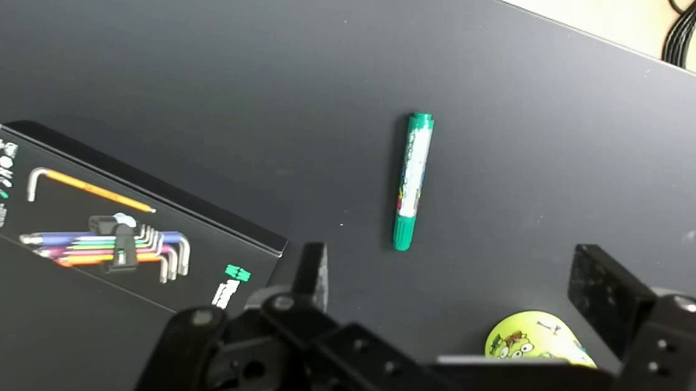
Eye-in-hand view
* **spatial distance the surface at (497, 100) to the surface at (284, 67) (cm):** 17.4
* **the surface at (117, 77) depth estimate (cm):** 38.3
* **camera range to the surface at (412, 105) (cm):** 37.3
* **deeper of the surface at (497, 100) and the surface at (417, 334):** surface at (417, 334)
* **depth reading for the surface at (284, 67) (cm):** 37.2
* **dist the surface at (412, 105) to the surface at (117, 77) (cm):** 24.2
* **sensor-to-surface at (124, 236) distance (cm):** 38.9
